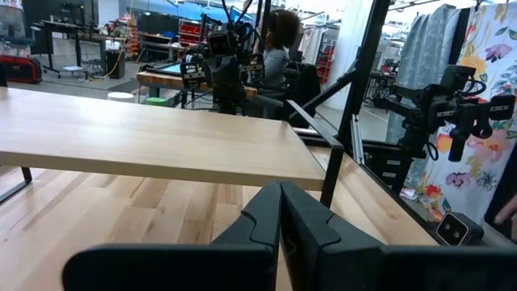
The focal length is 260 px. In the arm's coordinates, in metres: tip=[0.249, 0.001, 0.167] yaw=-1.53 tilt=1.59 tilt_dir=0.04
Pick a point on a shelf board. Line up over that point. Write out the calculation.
Shelf board: at (153, 145)
Where the gripper would land: below the picture
Gap right in the picture ~ -0.106 m
Gap up in the picture ~ 0.135 m
Picture right, in the arm's axes = (cos(yaw), sin(yaw)) = (cos(-1.53), sin(-1.53)) = (0.041, -0.999)
Picture up, in the arm's axes = (-sin(yaw), cos(yaw)) = (0.999, 0.041)
Move = gap right * picture right + gap up * picture up = -0.106 * (0.041, -0.999) + 0.135 * (0.999, 0.041) = (0.131, 0.111) m
Target = tip + move = (0.249, 0.001) + (0.131, 0.111) = (0.380, 0.112) m
Distance to move = sqrt(0.131**2 + 0.111**2) = 0.172 m
Lined up already (within 0.02 m)? 0.172 >= 0.02, so no
